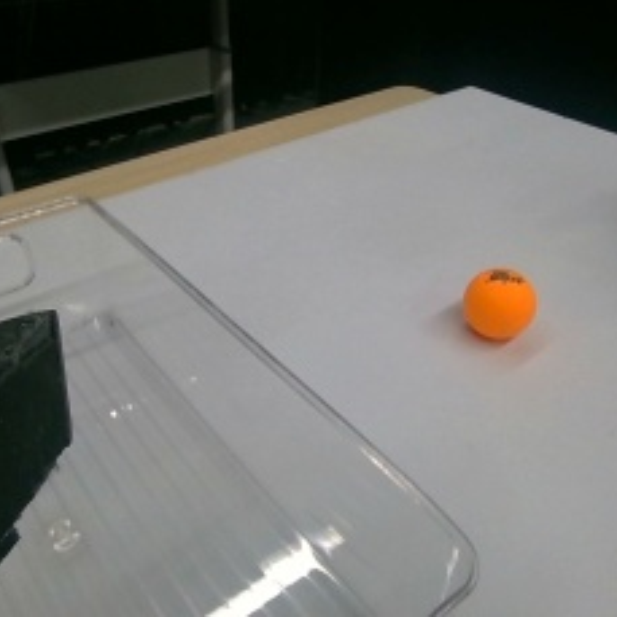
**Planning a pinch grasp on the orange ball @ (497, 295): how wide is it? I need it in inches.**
1.5 in

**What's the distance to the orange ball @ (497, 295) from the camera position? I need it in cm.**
32.0 cm

